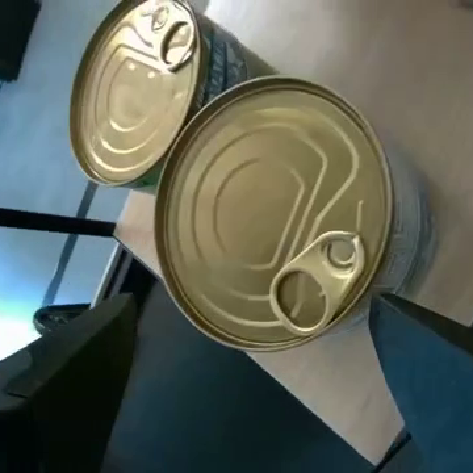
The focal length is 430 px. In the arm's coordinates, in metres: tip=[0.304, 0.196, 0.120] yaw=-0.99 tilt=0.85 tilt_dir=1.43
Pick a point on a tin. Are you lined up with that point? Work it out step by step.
Tin: at (293, 227)
Where the gripper would land if it went straight down: (304, 314)
Gap right in the picture: about -0.003 m
Gap up in the picture: about 0.026 m
Picture right, in the arm's axes = (cos(yaw), sin(yaw)) = (cos(-0.99), sin(-0.99)) = (0.549, -0.836)
Picture up, in the arm's axes = (-sin(yaw), cos(yaw)) = (0.836, 0.549)
Move = gap right * picture right + gap up * picture up = -0.003 * (0.549, -0.836) + 0.026 * (0.836, 0.549) = (0.020, 0.017) m
Target = tip + move = (0.304, 0.196) + (0.020, 0.017) = (0.324, 0.213) m
Length of the move = sqrt(0.020^2 + 0.017^2) = 0.026 m
Lined up (within 0.02 m)? 0.026 >= 0.02, so no
